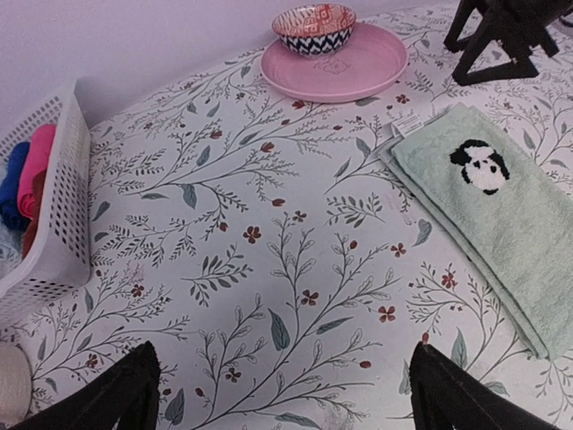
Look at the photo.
(1) If you nudge a selection box from the thick lip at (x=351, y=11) to the black-and-white panda motif on this image using arrow keys, do you press right or left?
Solution: right
(2) Should the photographer's focus distance for the black-and-white panda motif be set nearer or farther compared with that for the thick lip?
Solution: nearer
(3) If the wrist rolled 180 degrees so the camera is upside down, would the thick lip show up to the right or left of the black-and-white panda motif?
Solution: right
(4) Would the thick lip need a longer hook than the black-and-white panda motif to pull it in to the camera?
Solution: yes
(5) Hit the green towel at (x=484, y=190) from its left side, as seen in the image: would it move toward the picture's middle?
Solution: no
